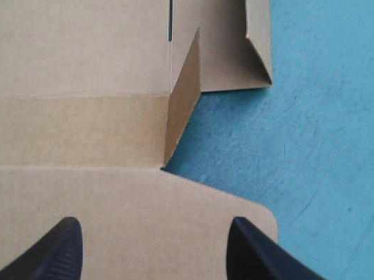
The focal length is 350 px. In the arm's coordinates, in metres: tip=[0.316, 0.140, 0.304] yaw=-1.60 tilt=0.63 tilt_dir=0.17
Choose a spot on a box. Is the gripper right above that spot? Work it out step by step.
Box: at (51, 132)
Spot straight below the gripper: (179, 241)
Gap right in the image: about -0.132 m
Gap up in the image: about 0.108 m
Image right, in the arm's axes = (cos(yaw), sin(yaw)) = (cos(-1.60), sin(-1.60)) = (-0.029, -1.000)
Image up, in the arm's axes = (-sin(yaw), cos(yaw)) = (1.000, -0.029)
Move = gap right * image right + gap up * image up = -0.132 * (-0.029, -1.000) + 0.108 * (1.000, -0.029) = (0.112, 0.129) m
Goal = tip + move = (0.316, 0.140) + (0.112, 0.129) = (0.428, 0.269) m
Length of the move = sqrt(0.112^2 + 0.129^2) = 0.171 m
Lined up (within 0.02 m)? 0.171 >= 0.02, so no
